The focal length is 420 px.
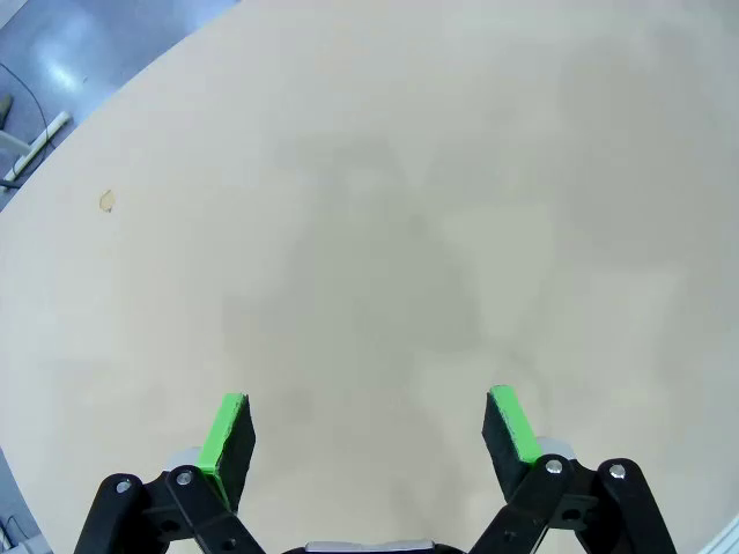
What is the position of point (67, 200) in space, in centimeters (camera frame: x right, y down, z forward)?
(-26.3, -6.8, 29.5)

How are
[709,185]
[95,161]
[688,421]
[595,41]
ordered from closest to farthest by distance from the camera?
[688,421] → [709,185] → [595,41] → [95,161]

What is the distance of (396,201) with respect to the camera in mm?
264

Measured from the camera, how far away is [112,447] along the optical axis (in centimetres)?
25.9

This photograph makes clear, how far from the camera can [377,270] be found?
259 mm

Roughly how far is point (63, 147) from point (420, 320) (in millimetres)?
355

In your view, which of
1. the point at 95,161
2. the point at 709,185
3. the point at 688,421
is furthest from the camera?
the point at 95,161

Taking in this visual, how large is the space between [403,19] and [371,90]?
0.245 ft

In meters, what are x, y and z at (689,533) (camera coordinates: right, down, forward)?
(0.247, 0.195, 0.206)

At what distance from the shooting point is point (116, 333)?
27.1 centimetres

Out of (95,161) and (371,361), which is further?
(95,161)

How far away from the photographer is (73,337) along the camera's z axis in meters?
0.275

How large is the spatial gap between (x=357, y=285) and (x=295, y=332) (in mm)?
49

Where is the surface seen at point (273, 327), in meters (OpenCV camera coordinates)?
(-0.061, 0.032, 0.260)

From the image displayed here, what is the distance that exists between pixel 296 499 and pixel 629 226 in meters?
0.286

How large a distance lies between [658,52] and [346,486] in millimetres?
418

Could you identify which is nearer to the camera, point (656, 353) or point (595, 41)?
point (656, 353)

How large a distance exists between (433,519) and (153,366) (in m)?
0.216

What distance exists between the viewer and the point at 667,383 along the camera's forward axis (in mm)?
228

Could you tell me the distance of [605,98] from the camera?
25.9 cm

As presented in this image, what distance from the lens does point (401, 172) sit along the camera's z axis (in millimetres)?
266

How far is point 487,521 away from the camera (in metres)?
0.229

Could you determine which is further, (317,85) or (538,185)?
(317,85)
